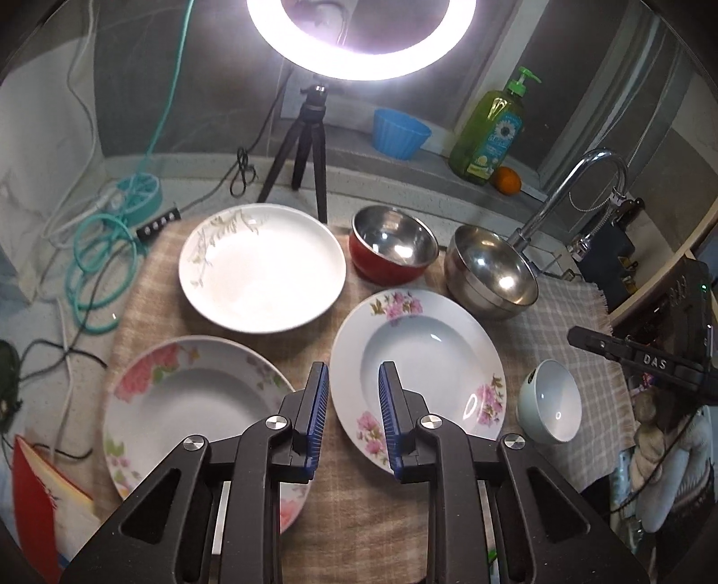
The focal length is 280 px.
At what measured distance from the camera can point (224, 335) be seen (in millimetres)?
246

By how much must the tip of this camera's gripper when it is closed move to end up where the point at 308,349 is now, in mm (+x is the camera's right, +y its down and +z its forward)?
(-44, 15, 131)

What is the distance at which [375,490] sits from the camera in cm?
20.5

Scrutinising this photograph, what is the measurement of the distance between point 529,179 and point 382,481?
817 mm

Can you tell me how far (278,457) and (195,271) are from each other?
0.829 ft

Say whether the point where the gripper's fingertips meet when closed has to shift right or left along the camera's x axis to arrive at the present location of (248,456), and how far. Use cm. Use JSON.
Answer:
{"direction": "left", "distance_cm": 2.8}

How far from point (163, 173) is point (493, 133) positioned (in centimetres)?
61.6

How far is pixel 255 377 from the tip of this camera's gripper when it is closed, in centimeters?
12.0

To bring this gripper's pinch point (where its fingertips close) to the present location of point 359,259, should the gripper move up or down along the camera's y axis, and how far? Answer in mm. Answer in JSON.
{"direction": "up", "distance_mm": 79}

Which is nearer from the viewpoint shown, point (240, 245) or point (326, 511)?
point (326, 511)

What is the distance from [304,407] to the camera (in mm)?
88

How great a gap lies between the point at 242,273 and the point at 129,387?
174 mm

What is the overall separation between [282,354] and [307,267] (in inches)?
4.37

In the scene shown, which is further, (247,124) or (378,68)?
(247,124)

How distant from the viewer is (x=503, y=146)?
0.424 meters

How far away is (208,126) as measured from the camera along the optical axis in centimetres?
34.7

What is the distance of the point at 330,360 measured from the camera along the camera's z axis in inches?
9.36

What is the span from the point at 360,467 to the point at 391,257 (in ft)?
0.835

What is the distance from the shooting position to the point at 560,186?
32.2 centimetres

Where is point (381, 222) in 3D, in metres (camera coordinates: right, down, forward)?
(0.036, -0.101, 0.355)

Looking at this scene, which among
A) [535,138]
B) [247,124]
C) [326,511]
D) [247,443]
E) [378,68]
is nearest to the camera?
[247,443]

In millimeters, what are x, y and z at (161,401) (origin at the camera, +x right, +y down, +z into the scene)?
(-166, 89, 183)

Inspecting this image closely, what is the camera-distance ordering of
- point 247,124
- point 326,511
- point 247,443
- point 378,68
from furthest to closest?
point 247,124 > point 378,68 > point 326,511 > point 247,443

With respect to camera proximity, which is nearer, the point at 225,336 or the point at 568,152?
the point at 225,336

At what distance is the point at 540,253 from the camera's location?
62.1 centimetres

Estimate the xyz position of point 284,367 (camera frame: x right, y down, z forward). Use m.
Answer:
(-0.065, 0.064, 0.246)

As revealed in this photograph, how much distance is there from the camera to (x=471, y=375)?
0.286 m
